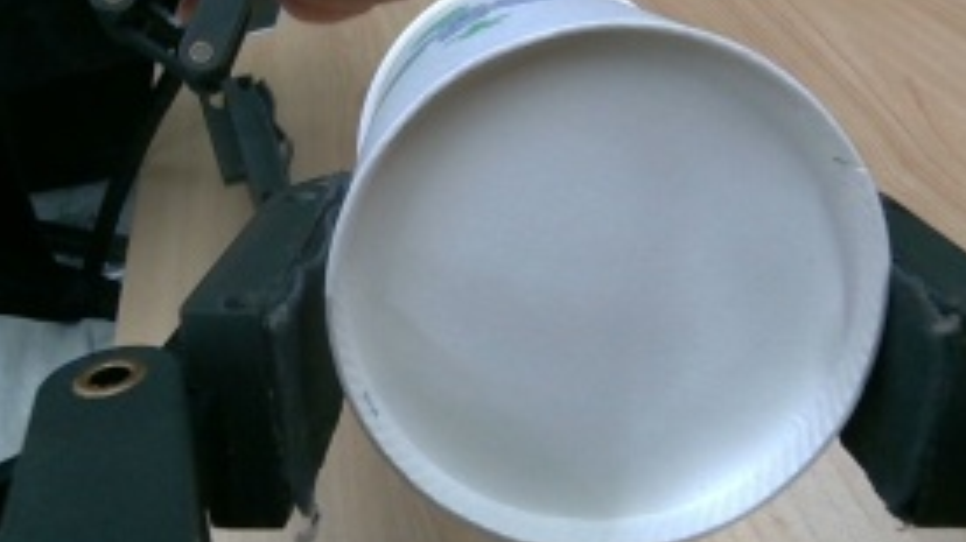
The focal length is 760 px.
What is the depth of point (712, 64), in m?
0.069
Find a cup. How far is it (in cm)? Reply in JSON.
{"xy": [610, 295], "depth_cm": 7.4}
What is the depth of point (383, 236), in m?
0.072
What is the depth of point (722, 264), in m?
0.074
